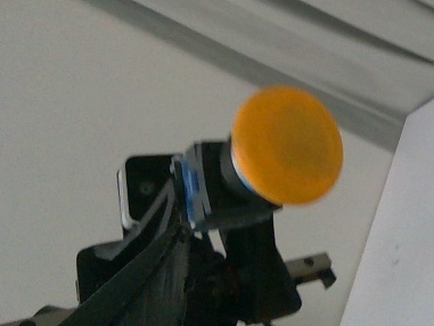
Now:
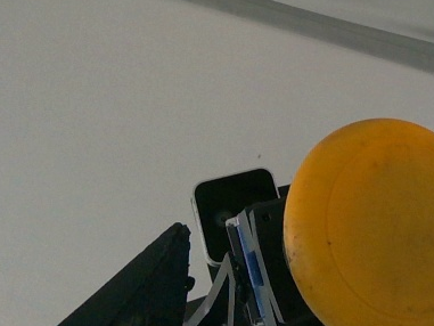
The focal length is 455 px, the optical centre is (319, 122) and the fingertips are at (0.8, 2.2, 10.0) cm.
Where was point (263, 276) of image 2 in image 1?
[200, 185]
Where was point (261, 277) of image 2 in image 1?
[198, 186]
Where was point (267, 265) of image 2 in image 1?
[205, 176]
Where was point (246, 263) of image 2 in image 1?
[185, 184]
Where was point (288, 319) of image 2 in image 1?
[214, 210]
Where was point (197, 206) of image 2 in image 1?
[126, 176]
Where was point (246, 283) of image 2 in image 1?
[182, 198]
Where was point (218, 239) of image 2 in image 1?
[139, 204]
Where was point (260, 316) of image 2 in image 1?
[188, 220]
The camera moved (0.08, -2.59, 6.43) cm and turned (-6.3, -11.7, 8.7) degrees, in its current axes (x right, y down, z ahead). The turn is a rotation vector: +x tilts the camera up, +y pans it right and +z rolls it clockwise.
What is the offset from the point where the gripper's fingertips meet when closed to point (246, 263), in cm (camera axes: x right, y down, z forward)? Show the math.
In image 1: (185, 184)
Lens distortion: small
With the camera's turn undone = (185, 184) rotated by (6.3, 11.7, -8.7) degrees = (289, 144)
Parallax in y = 144 − 263 = -119 px
Pixels from centre = 144 − 122 = 22 px
Depth = (focal length × move down − pixels from centre × move ahead) ÷ parallax = (455 × (-2.59) − 22 × 6.43) ÷ (-119) = (-1178.45 − 141.46) ÷ (-119) = -1319.91 ÷ (-119) = 11.1 cm
Right of the camera = (x − centre x) × depth ÷ focal length = (246 − 319) × 11.1 ÷ 455 = -1.8 cm
Down from the camera = (y − centre y) × depth ÷ focal length = (263 − 122) × 11.1 ÷ 455 = 3.4 cm
Offset = (right, down, depth) − fingertips = (-1.8, 3.4, 11.1) − (0.8, 2.2, 10.0) = (-2.6, 1.2, 1.1) cm
Would closing now pinch that exact spot? maybe
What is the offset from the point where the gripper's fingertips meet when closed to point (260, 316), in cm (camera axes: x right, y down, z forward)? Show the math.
In image 1: (188, 220)
Lens distortion: small
With the camera's turn undone = (188, 220) rotated by (6.3, 11.7, -8.7) degrees = (297, 177)
Parallax in y = 177 − 316 = -139 px
Pixels from centre = 177 − 122 = 55 px
Depth = (focal length × move down − pixels from centre × move ahead) ÷ parallax = (455 × (-2.59) − 55 × 6.43) ÷ (-139) = (-1178.45 − 353.65) ÷ (-139) = -1532.1 ÷ (-139) = 11.0 cm
Right of the camera = (x − centre x) × depth ÷ focal length = (260 − 319) × 11.0 ÷ 455 = -1.4 cm
Down from the camera = (y − centre y) × depth ÷ focal length = (316 − 122) × 11.0 ÷ 455 = 4.7 cm
Offset = (right, down, depth) − fingertips = (-1.4, 4.7, 11.0) − (0.8, 2.2, 10.0) = (-2.2, 2.5, 1.0) cm
Would closing now pinch that exact spot? no
